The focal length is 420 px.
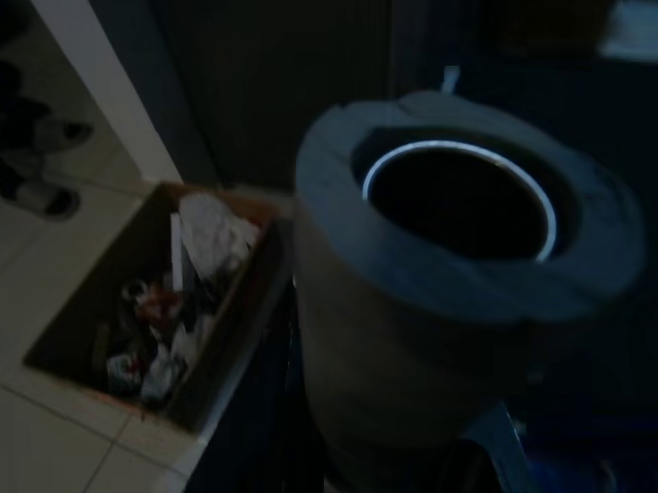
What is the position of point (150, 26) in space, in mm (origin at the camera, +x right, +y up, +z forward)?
(-358, 436, 827)

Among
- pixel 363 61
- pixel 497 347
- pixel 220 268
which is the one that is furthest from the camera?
pixel 220 268

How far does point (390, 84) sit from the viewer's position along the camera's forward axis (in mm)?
768

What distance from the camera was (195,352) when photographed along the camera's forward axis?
0.760 m

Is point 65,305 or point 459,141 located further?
point 65,305

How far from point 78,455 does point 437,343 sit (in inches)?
40.04

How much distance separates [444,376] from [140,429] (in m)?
0.956

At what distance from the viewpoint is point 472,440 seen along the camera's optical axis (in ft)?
0.222

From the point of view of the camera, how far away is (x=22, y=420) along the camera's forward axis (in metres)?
0.874

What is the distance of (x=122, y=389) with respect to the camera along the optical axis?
837 mm

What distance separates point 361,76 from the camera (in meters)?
0.777

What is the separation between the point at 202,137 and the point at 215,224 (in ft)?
0.888

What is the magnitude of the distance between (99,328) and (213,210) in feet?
1.137

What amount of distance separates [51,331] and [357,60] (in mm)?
763

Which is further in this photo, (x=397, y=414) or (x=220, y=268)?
(x=220, y=268)

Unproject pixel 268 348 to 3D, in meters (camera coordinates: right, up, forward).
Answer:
(-0.010, -0.017, 0.070)

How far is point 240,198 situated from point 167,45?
34.8 centimetres

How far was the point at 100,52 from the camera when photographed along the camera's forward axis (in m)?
0.790

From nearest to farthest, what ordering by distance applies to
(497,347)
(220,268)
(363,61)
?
1. (497,347)
2. (363,61)
3. (220,268)

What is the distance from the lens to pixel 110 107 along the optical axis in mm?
917

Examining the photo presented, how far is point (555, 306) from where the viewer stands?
4.4 centimetres

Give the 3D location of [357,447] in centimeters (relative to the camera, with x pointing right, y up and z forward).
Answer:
(0.4, -3.1, 6.4)

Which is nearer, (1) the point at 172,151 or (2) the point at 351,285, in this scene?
(2) the point at 351,285
